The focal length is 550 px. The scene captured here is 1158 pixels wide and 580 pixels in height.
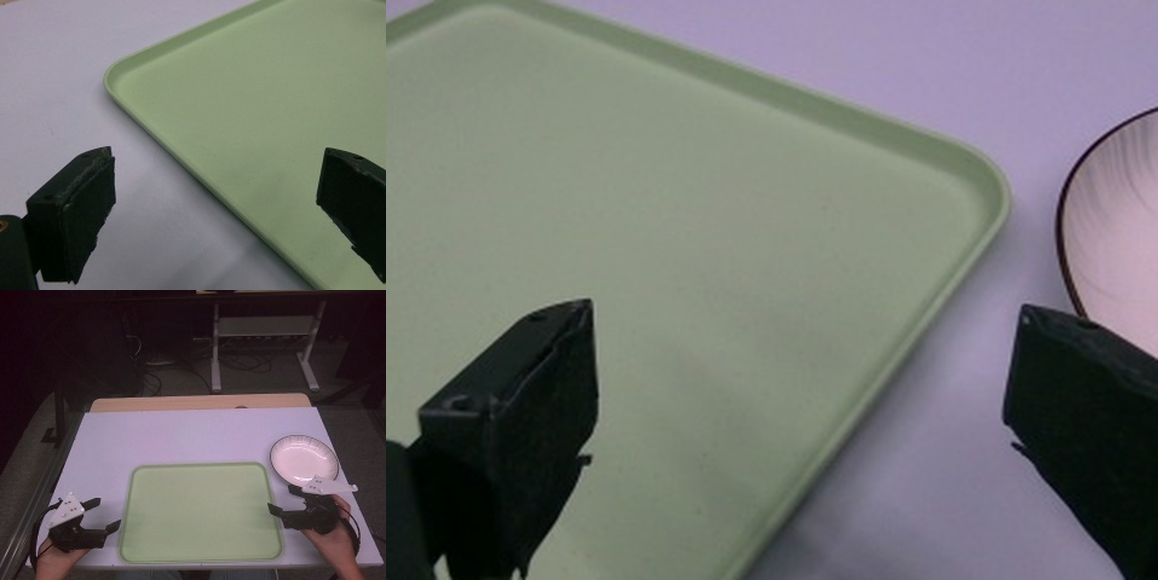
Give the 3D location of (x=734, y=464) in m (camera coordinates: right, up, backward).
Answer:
(-0.011, -0.050, -0.155)

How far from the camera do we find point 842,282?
19.3 cm

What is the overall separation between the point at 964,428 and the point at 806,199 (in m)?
0.10

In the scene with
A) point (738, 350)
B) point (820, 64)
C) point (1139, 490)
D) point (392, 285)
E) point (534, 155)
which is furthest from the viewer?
point (820, 64)

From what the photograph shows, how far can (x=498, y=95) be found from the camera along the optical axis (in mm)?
286

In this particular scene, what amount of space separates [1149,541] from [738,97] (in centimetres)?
24.0

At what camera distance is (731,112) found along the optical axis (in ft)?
0.85

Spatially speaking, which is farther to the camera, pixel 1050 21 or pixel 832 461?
pixel 1050 21

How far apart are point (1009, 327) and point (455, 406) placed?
0.534ft

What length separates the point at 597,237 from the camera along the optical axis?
0.21 metres

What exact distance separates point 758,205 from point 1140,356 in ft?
0.51

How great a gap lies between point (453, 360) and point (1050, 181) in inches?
9.14

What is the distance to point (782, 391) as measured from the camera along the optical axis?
169 mm

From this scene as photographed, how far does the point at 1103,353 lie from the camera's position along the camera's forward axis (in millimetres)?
80

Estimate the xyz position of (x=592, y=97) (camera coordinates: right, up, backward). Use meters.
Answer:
(-0.092, 0.098, -0.276)

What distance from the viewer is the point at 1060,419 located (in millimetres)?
87

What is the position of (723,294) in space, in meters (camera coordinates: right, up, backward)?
(-0.017, -0.002, -0.193)

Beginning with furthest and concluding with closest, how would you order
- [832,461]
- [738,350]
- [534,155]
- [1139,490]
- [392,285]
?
[534,155]
[392,285]
[738,350]
[832,461]
[1139,490]

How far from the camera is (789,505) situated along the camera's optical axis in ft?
0.46

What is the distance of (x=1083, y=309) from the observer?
146 millimetres

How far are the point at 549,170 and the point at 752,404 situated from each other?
0.491 feet

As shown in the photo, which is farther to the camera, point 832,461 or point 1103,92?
point 1103,92

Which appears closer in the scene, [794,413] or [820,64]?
[794,413]
